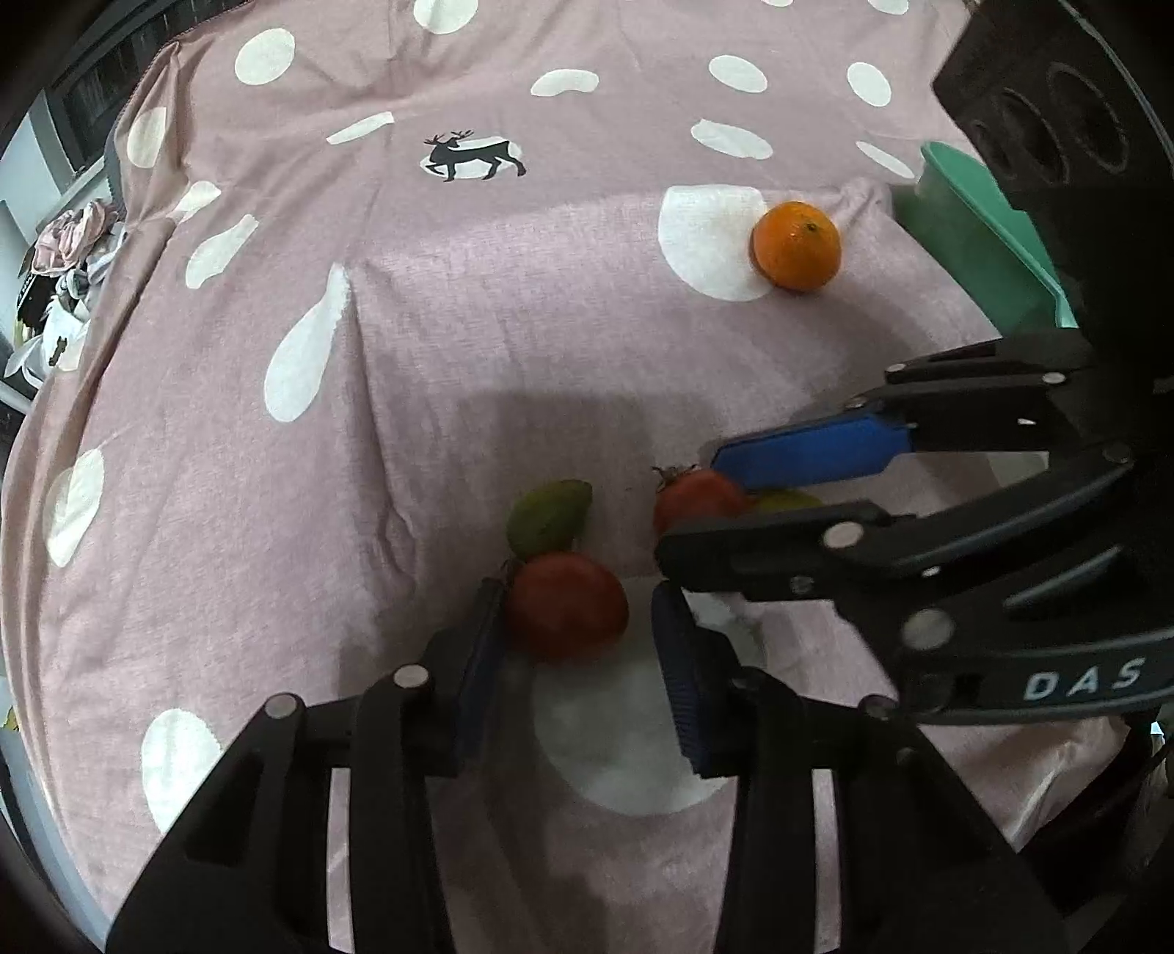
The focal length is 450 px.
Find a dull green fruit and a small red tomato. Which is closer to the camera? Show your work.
Dull green fruit: pixel (548, 518), depth ≈ 12.4 cm
Small red tomato: pixel (564, 604), depth ≈ 10.3 cm
Comparison: 10.3 < 12.4
Closer: small red tomato
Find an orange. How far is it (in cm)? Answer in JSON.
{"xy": [797, 240], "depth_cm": 16.3}
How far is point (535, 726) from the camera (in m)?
0.109
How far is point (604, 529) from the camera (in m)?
0.137
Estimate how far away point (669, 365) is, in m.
0.164
